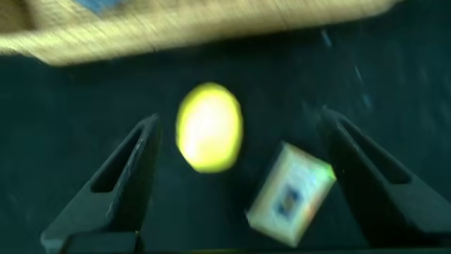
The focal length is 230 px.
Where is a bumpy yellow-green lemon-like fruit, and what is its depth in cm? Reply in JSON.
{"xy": [208, 136], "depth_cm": 20.3}
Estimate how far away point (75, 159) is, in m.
0.25
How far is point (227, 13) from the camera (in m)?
0.18
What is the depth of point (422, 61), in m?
0.27
